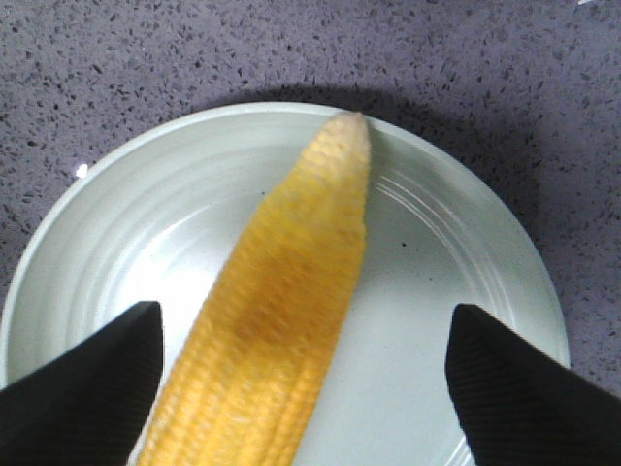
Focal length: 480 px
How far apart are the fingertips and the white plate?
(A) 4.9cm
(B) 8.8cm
(B) 8.8cm

